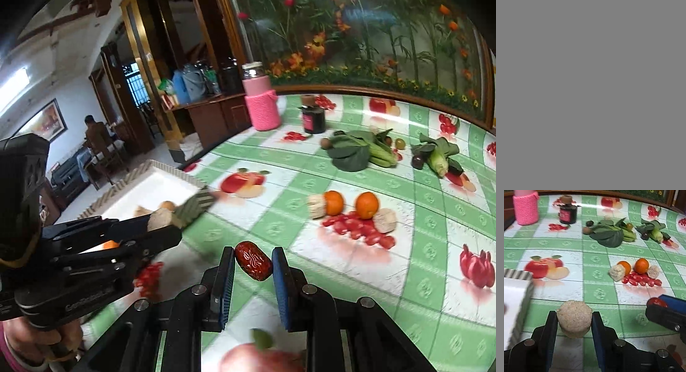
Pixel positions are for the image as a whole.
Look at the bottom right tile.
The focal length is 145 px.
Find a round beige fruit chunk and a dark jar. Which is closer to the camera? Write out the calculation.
Round beige fruit chunk: at (574, 321), depth ≈ 10.7 cm
Dark jar: at (567, 212), depth ≈ 41.0 cm
Comparison: 10.7 < 41.0
Closer to the camera: round beige fruit chunk
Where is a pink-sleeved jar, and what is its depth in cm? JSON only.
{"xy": [525, 199], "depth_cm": 36.3}
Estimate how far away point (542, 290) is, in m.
0.242
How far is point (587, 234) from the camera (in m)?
0.388
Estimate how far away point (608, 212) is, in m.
0.522
